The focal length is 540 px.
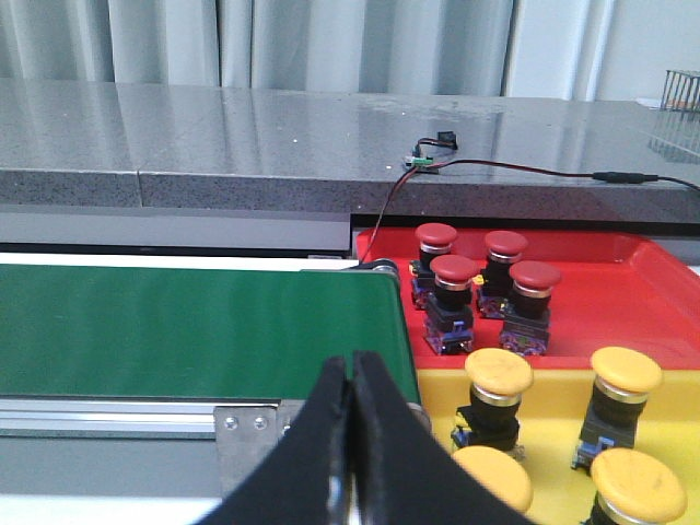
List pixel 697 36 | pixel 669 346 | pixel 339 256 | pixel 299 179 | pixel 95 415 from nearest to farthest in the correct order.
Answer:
pixel 95 415 → pixel 669 346 → pixel 299 179 → pixel 339 256 → pixel 697 36

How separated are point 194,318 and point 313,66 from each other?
1.074 meters

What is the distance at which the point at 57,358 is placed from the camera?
12.38 inches

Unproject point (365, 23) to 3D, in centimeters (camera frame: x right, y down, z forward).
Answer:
(4.5, -52.7, 126.2)

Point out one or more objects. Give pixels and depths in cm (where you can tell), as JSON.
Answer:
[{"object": "thin cable", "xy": [514, 166]}, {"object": "shiny yellow plastic tray", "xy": [552, 439], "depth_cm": 36.2}, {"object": "yellow mushroom-head push buttons", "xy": [500, 375], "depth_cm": 29.9}, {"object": "glossy red plastic tray", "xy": [613, 296], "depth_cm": 54.1}]

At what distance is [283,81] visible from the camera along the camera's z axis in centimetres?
130.0

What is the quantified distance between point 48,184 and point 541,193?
20.23 inches

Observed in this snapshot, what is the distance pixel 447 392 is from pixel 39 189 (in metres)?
0.465

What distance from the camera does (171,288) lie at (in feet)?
1.287

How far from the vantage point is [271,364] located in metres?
0.316

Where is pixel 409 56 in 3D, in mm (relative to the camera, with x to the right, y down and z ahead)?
(151, -464, 1296)

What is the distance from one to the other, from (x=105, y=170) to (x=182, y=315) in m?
0.276

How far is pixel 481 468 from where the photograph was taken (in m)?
0.240

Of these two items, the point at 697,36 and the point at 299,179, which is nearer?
the point at 299,179

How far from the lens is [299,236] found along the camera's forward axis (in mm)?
601

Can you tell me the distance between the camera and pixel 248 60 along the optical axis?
124.5cm

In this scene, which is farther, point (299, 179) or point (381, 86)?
point (381, 86)

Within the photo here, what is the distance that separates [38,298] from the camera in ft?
1.225
